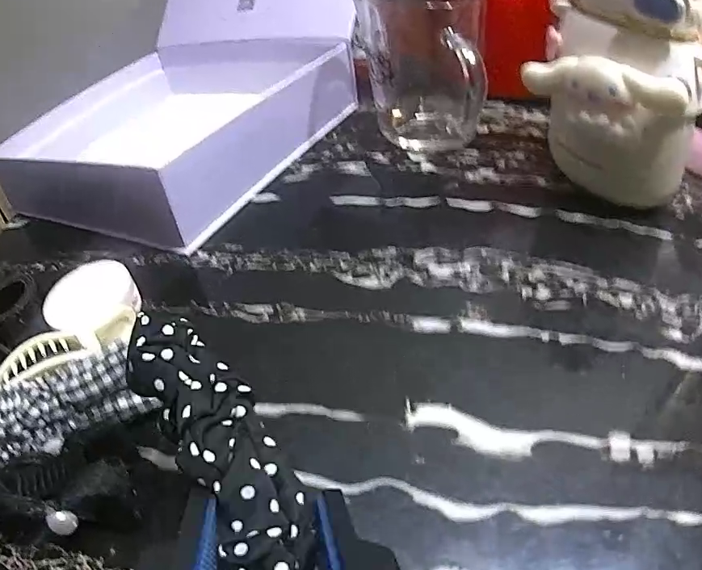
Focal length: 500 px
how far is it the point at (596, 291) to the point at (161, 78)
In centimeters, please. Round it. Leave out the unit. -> 46
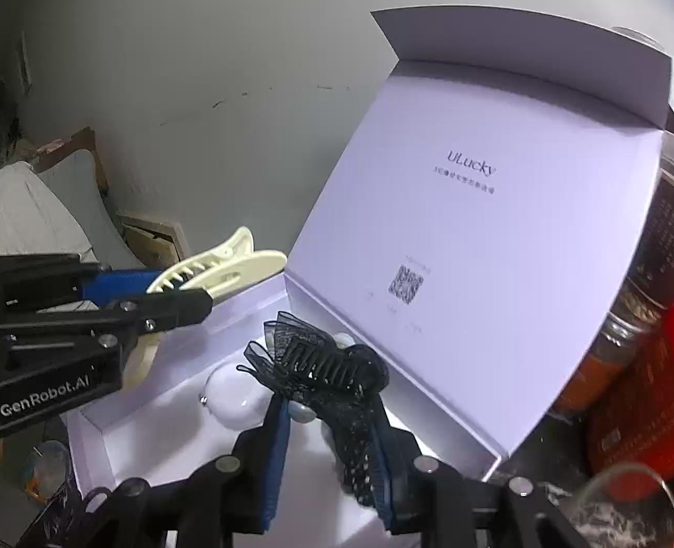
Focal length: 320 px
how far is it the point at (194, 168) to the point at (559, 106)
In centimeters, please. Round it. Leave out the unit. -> 61
